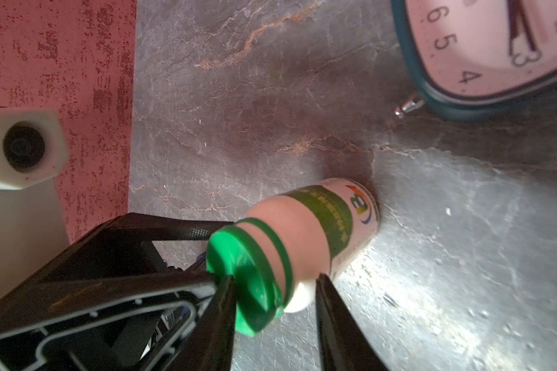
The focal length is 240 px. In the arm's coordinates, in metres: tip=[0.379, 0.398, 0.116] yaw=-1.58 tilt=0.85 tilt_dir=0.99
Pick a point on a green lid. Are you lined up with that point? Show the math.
Green lid: pixel (236, 257)
Spot straight below the gripper: (270, 290)
Gap right in the image ~ -0.008 m
Gap up in the image ~ 0.015 m
Image right, in the arm's axes = (cos(yaw), sin(yaw)) = (cos(-1.58), sin(-1.58)) = (-0.009, -1.000)
Image up, in the arm's axes = (-sin(yaw), cos(yaw)) = (1.000, -0.009)
Move = gap right * image right + gap up * image up = -0.008 * (-0.009, -1.000) + 0.015 * (1.000, -0.009) = (0.015, 0.008) m
New position = tip + move = (0.379, 0.398) + (0.015, 0.008) = (0.394, 0.406) m
Length of the move = sqrt(0.015**2 + 0.008**2) = 0.017 m
Lined up (within 0.02 m)? 0.017 < 0.02, so yes
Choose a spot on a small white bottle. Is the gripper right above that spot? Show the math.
Small white bottle: pixel (303, 232)
Spot straight below the gripper: (270, 290)
Gap right in the image ~ 0.005 m
Gap up in the image ~ 0.019 m
Image right, in the arm's axes = (cos(yaw), sin(yaw)) = (cos(-1.58), sin(-1.58)) = (-0.009, -1.000)
Image up, in the arm's axes = (-sin(yaw), cos(yaw)) = (1.000, -0.009)
Move = gap right * image right + gap up * image up = 0.005 * (-0.009, -1.000) + 0.019 * (1.000, -0.009) = (0.019, -0.005) m
New position = tip + move = (0.379, 0.398) + (0.019, -0.005) = (0.398, 0.393) m
Length of the move = sqrt(0.019**2 + (-0.005)**2) = 0.01965 m
Lined up (within 0.02 m)? 0.01965 < 0.02, so yes
